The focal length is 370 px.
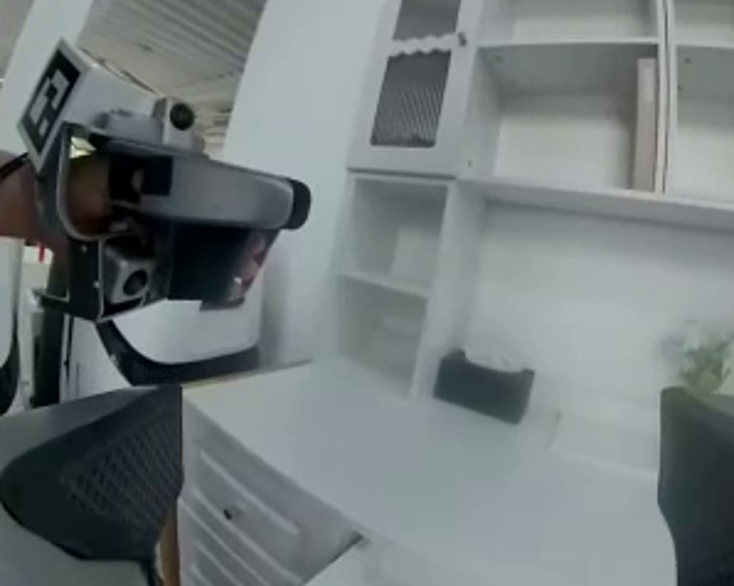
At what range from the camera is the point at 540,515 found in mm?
484

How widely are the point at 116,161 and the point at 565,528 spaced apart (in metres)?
0.63

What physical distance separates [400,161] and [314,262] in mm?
581

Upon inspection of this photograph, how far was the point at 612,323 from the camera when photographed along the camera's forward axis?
0.78 metres

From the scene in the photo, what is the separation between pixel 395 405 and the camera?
82.0 cm

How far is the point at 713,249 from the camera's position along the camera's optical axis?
63.9cm

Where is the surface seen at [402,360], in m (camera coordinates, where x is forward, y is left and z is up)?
(1.083, -0.100, -0.196)

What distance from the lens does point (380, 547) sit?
50.3 centimetres

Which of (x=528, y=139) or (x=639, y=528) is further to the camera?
(x=528, y=139)

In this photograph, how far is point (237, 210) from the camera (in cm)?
16.8

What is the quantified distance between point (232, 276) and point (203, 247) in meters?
0.02

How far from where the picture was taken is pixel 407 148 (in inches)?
31.51

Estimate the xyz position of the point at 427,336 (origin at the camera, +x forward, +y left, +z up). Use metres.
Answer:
(0.820, -0.130, -0.096)

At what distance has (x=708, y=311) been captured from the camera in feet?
2.14

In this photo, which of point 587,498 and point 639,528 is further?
point 587,498

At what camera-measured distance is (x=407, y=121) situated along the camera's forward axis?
81.0cm

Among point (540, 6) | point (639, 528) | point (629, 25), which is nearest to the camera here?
point (639, 528)

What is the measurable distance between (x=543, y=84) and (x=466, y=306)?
62.5 cm

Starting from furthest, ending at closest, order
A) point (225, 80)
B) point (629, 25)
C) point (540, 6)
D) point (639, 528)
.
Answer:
point (225, 80)
point (540, 6)
point (629, 25)
point (639, 528)

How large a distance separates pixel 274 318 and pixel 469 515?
1.06m

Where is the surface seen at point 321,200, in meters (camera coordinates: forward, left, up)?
(1.276, 0.164, 0.317)

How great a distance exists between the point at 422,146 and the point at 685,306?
28.40 inches
